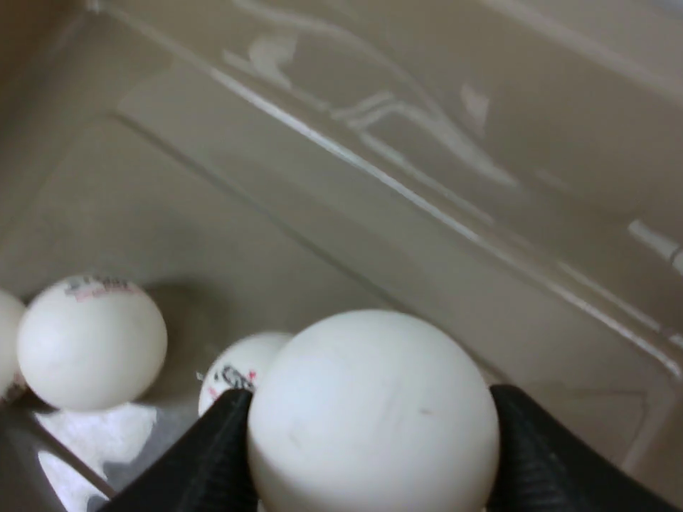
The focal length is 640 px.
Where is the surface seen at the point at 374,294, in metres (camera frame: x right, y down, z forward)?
(0.010, 0.012, 0.195)

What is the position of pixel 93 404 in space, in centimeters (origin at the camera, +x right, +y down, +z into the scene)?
(-6.7, 4.0, 17.4)

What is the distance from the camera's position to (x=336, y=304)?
7.72 inches

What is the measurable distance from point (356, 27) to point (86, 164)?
0.10 m

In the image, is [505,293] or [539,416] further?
[505,293]

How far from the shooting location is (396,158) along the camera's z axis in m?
0.20

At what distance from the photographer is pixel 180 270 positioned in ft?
0.68

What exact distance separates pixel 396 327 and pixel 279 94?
0.438ft

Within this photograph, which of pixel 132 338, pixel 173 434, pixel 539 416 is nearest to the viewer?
pixel 539 416

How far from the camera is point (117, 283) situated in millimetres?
184

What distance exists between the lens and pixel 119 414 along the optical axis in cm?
20.0

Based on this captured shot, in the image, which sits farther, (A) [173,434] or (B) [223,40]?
(B) [223,40]

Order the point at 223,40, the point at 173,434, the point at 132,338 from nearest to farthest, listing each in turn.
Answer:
the point at 132,338, the point at 173,434, the point at 223,40

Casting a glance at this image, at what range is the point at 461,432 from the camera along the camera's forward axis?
90 mm

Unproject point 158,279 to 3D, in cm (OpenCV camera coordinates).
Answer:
(-5.8, 0.8, 20.7)

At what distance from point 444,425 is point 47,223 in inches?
6.82

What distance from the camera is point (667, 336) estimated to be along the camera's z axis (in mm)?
179

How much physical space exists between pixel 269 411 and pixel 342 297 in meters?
0.10

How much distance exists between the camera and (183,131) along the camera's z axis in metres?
0.22

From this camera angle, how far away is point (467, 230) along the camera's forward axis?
0.20 metres

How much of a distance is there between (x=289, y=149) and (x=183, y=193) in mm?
37

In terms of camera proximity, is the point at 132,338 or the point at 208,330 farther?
the point at 208,330

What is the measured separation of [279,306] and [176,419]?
46mm
